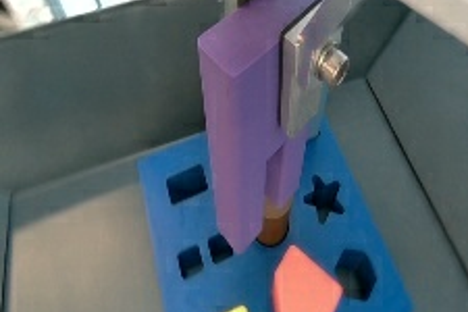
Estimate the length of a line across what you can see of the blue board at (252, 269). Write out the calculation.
Physical span ≈ 23.2 cm
Edges: (160, 289), (382, 243)
Apparent span = √((382 − 160)² + (289 − 243)²) = 227 px
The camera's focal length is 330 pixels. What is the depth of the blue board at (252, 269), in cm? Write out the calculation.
Distance = focal length × physical span ÷ apparent span = 330 × 23.2 ÷ 227 = 33.7 cm
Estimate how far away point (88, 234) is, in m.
0.39
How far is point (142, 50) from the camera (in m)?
0.37
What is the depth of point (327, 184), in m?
0.37
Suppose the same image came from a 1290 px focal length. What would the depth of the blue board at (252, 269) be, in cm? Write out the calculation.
Distance = focal length × physical span ÷ apparent span = 1290 × 23.2 ÷ 227 = 131.8 cm
